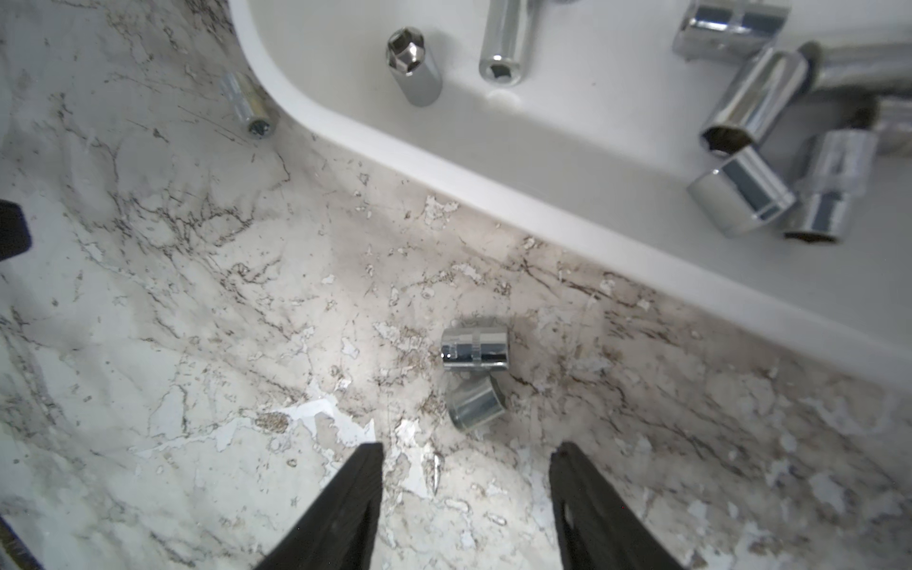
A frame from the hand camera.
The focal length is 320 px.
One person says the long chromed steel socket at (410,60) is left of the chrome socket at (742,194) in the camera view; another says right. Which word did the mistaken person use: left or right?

right

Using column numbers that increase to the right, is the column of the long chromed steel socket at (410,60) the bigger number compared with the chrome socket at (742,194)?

no

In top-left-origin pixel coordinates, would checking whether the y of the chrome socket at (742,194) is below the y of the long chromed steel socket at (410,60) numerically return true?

no

